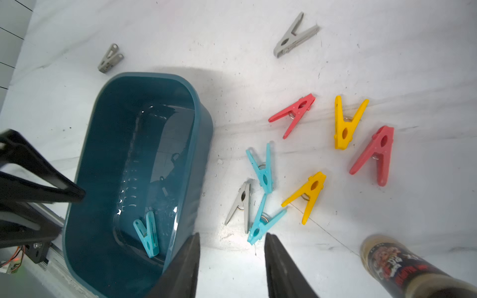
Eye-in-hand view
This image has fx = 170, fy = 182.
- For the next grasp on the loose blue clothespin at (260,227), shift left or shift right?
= right
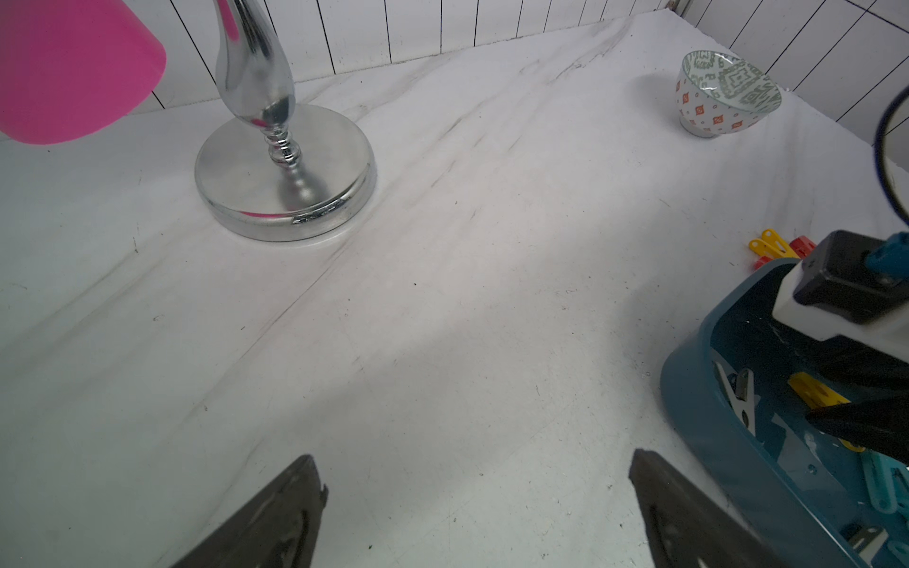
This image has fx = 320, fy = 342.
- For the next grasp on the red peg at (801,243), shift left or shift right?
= right
